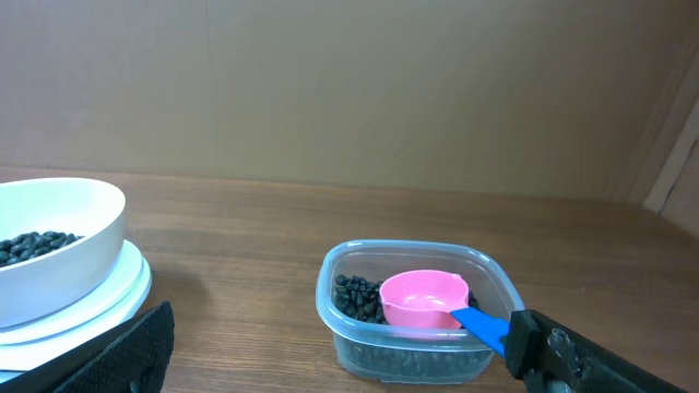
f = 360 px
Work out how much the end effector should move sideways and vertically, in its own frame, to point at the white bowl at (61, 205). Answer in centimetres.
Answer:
Left 29.4 centimetres, then down 8.8 centimetres
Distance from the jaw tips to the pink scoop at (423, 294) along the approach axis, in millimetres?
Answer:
Roughly 185 millimetres
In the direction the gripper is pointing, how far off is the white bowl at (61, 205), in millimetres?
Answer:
Roughly 250 millimetres
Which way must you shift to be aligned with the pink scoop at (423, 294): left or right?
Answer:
Right
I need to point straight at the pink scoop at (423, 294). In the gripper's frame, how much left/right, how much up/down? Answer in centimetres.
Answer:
Right 6.9 centimetres, then down 14.4 centimetres
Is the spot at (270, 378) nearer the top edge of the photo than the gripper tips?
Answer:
No
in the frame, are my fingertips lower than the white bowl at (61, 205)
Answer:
Yes
